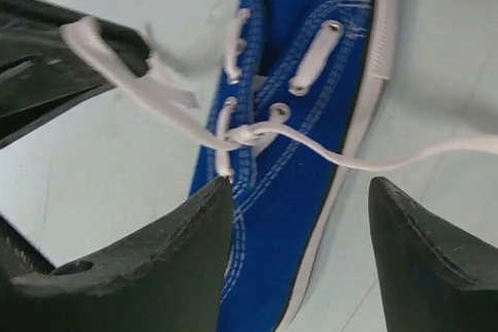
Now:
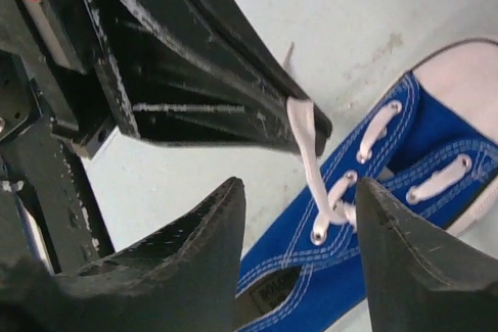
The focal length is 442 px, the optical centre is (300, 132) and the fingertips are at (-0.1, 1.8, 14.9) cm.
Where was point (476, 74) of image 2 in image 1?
out of view
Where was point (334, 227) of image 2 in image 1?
[233, 155]
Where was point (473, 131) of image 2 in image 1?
out of view
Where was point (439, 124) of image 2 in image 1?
[289, 4]
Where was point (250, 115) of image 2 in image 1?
[43, 67]
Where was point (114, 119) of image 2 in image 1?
out of view
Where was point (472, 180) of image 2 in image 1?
[352, 40]
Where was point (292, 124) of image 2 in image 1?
[77, 47]
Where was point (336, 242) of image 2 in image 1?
[242, 171]
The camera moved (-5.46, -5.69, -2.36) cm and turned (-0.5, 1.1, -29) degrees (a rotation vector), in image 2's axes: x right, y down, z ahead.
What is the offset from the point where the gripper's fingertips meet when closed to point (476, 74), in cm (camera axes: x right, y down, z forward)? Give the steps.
Match in image 1: out of view, so can't triangulate
Depth by eye ≈ 24.8 cm
Right of the camera = (x - centre x) * depth / focal length = (476 - 300) * 24.8 / 442 = 9.9 cm
Down from the camera = (y - centre y) * depth / focal length = (74 - 132) * 24.8 / 442 = -3.3 cm
Offset = (right, down, depth) - fingertips = (9.9, -3.3, 24.8) - (-0.1, 1.8, 14.9) = (10.0, -5.1, 9.9) cm
Is that point where the fingertips would close? no
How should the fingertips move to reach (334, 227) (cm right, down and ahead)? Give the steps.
Match in image 1: (233, 155)
Lens distortion: small
With the camera's turn undone = (233, 155) rotated by (0.5, -1.1, 29) degrees = (223, 114)
Parallax in y = 114 - 227 = -113 px
Pixels from centre = 114 - 132 = -18 px
Depth = (focal length * move down - pixels from centre * move ahead) / parallax = (442 * (-5.69) - (-18) * (-2.36)) / (-113) = (-2514.98 - 42.48) / (-113) = -2557.46 / (-113) = 22.6 cm
Right of the camera = (x - centre x) * depth / focal length = (334 - 300) * 22.6 / 442 = 1.7 cm
Down from the camera = (y - centre y) * depth / focal length = (227 - 132) * 22.6 / 442 = 4.9 cm
Offset = (right, down, depth) - fingertips = (1.7, 4.9, 22.6) - (-0.1, 1.8, 14.9) = (1.8, 3.1, 7.7) cm
Is that point where the fingertips would close? no
